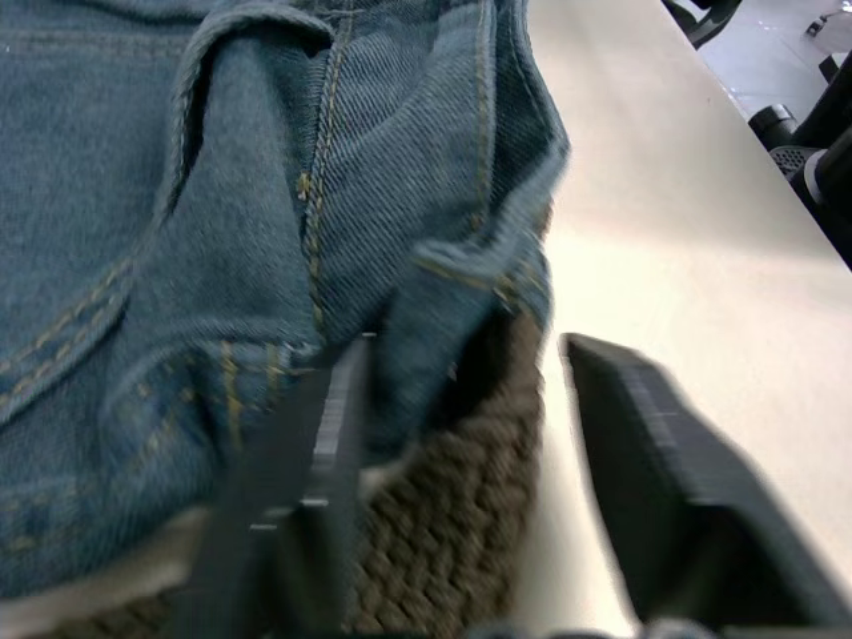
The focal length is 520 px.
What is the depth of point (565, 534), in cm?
10.1
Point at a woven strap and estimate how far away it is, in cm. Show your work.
Position in the image: (447, 522)
Opposite edges: (408, 465), (534, 494)
Apparent span = √((534 - 408)² + (494 - 465)²) = 129 px
Real span ≈ 2.1 cm
Distance from the camera = focal length × real span / apparent span = 520 × 2.1 / 129 = 8.5 cm
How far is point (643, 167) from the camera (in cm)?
16.9
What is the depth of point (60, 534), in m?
0.08
